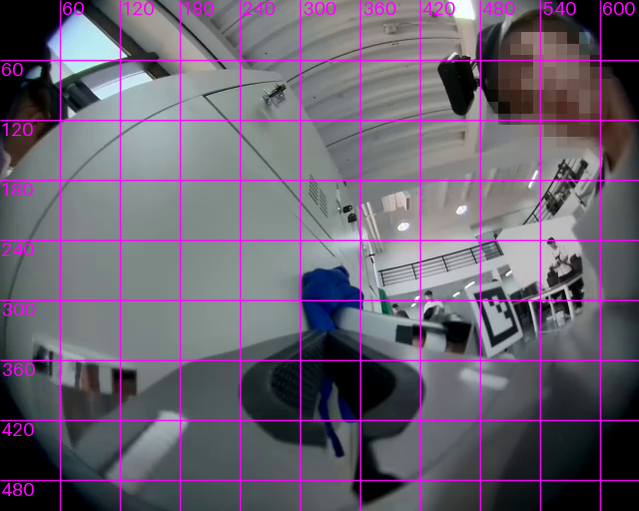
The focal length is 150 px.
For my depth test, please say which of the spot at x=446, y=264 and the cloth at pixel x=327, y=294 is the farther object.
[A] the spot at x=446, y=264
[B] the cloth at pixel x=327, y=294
[A]
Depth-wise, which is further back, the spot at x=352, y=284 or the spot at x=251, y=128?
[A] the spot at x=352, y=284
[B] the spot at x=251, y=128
[A]
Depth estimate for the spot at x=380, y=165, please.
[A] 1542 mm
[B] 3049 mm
[A]
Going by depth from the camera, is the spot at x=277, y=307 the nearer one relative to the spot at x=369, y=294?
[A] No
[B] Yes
[B]
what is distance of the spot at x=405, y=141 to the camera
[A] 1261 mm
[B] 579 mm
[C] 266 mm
[A]
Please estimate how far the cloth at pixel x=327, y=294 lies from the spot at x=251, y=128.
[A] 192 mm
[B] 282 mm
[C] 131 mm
[A]
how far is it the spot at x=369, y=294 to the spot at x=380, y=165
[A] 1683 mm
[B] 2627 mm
[A]
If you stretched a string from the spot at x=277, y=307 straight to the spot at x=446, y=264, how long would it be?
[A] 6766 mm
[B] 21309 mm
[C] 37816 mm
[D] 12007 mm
[A]
